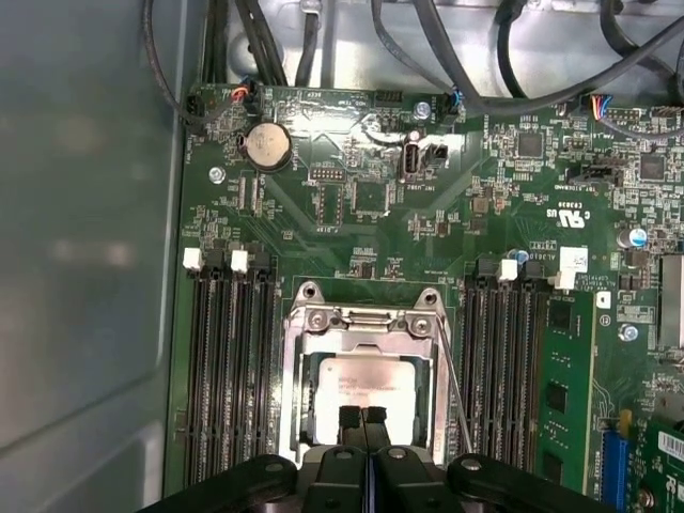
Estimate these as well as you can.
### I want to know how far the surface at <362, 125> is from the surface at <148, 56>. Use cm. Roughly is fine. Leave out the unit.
9

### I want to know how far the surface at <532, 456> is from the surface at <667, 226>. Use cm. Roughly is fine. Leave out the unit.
12

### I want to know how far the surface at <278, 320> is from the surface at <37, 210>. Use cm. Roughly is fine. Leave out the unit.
11

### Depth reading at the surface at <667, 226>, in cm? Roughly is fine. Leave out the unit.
20

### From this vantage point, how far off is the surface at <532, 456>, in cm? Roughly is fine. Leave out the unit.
19

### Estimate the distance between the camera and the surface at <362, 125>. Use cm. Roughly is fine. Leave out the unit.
20

